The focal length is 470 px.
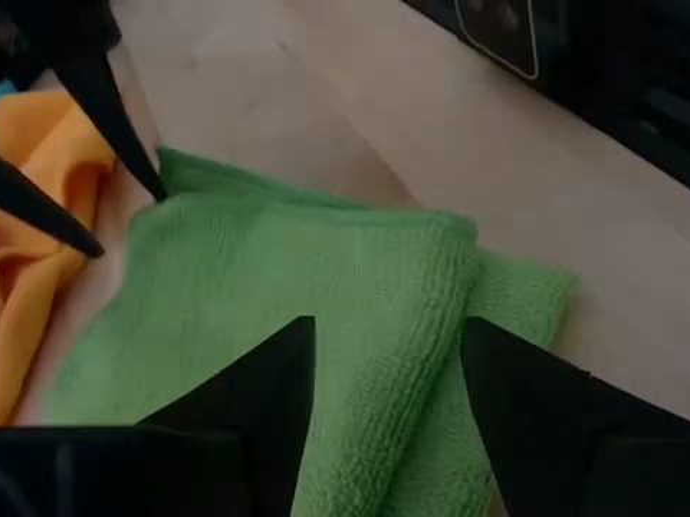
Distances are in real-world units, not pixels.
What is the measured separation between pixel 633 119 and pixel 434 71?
0.284 feet

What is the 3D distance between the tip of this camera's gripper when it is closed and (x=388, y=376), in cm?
2.7

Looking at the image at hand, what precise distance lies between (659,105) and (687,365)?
7.8cm

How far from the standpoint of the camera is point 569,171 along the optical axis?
151mm

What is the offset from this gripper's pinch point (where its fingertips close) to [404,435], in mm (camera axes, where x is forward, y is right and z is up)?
(22, 4, -30)

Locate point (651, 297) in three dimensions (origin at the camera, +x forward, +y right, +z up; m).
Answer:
(0.124, 0.084, -0.011)

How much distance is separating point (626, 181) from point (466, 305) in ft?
0.20

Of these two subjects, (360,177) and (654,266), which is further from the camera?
(360,177)

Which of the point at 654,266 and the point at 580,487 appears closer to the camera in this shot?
the point at 580,487

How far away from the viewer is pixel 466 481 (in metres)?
0.12

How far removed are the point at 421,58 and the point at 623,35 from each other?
0.09 metres

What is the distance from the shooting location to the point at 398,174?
18.7cm

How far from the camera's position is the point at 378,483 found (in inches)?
5.04

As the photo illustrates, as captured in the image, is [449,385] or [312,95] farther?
[312,95]

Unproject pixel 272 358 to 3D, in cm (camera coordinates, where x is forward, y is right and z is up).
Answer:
(8.0, -1.2, -1.7)

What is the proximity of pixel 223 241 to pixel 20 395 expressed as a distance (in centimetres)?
16.6

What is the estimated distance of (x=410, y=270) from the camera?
14.2 cm

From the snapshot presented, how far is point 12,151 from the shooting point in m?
0.35

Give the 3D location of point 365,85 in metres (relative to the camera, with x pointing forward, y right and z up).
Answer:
(0.220, 0.010, 0.082)

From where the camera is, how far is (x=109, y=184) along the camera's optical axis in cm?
30.6

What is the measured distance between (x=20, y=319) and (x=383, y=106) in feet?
0.74

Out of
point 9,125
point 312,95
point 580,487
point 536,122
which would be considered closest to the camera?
point 580,487

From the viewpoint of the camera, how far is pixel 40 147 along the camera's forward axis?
0.32 metres

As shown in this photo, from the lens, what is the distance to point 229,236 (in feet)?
0.63

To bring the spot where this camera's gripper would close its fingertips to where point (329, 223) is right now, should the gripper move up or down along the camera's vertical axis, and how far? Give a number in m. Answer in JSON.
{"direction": "up", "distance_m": 0.033}

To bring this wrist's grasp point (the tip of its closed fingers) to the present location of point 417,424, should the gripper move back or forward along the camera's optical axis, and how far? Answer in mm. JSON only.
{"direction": "forward", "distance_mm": 26}

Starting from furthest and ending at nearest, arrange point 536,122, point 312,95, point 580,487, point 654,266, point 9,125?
point 9,125 > point 312,95 > point 536,122 > point 654,266 > point 580,487
